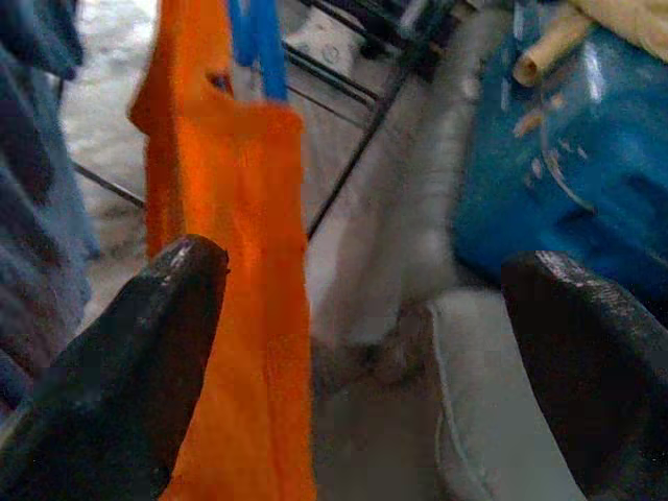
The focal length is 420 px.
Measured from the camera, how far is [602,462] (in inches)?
2.63

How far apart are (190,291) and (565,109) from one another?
0.504 m

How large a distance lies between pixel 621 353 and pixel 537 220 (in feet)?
1.441

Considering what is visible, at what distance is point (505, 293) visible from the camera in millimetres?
100

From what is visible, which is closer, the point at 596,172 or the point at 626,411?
the point at 626,411

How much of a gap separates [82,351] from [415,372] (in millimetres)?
483

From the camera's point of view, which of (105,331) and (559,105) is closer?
(105,331)

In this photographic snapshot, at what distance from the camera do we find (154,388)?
64 mm

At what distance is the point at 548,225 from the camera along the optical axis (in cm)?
45.9

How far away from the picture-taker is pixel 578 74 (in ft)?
1.595

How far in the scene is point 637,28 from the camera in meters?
0.488

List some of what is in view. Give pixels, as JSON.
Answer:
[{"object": "orange shirt", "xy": [236, 262]}]

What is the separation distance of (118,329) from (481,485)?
33.9 centimetres

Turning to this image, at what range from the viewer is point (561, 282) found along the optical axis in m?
0.078

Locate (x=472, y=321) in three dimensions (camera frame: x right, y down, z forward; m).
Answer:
(0.139, 0.078, 0.427)

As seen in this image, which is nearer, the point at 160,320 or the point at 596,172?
the point at 160,320

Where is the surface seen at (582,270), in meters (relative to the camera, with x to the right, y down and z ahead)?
(0.048, 0.005, 0.081)

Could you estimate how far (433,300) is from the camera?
51.7 cm
